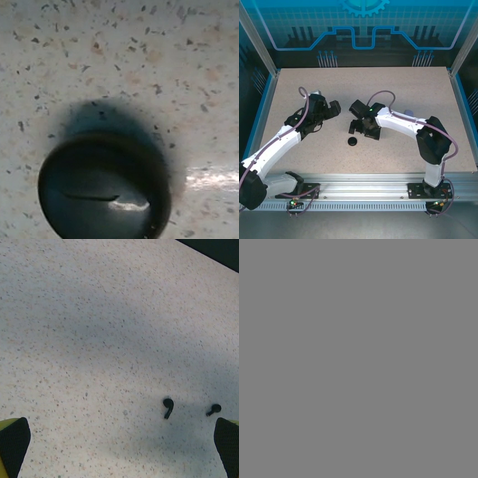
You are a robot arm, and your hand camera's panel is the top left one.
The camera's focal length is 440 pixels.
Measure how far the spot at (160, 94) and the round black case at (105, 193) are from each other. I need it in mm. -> 38 millimetres
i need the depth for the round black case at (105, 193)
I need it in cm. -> The depth is 15.0 centimetres.
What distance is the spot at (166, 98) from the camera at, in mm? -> Roughly 151 millimetres.
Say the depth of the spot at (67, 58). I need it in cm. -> I'd say 16.0 centimetres.
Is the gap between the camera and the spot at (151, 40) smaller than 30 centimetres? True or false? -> true
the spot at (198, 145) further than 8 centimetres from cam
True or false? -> true
